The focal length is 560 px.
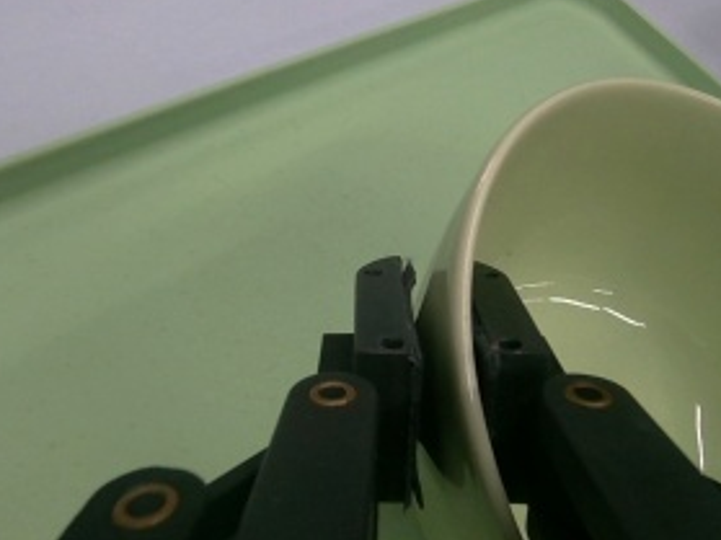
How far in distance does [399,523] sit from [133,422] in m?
0.07

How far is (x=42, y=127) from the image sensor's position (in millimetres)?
167

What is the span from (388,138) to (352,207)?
0.120ft

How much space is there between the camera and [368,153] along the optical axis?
196 millimetres

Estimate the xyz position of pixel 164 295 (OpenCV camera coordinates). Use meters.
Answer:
(-0.052, 0.007, 0.150)

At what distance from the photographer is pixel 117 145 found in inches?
6.37

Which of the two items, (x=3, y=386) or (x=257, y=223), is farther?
(x=257, y=223)

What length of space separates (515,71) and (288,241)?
0.469ft

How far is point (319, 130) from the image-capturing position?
19.5cm

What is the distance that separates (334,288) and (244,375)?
0.04 meters

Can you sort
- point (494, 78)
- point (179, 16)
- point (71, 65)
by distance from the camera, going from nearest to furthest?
1. point (71, 65)
2. point (179, 16)
3. point (494, 78)

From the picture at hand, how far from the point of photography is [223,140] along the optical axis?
0.592 ft

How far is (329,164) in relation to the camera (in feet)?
0.62

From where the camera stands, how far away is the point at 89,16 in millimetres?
194

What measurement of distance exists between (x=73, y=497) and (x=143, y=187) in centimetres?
8.5

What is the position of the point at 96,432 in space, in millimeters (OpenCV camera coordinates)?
(-61, 37, 129)

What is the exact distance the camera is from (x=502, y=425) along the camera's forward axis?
71 mm

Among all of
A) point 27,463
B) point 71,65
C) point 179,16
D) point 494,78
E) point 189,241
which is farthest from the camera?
point 494,78

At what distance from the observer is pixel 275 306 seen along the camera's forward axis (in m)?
0.16

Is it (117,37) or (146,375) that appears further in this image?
(117,37)

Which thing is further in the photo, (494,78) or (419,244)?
(494,78)

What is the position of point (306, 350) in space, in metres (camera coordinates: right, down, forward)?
(-0.015, 0.022, 0.153)
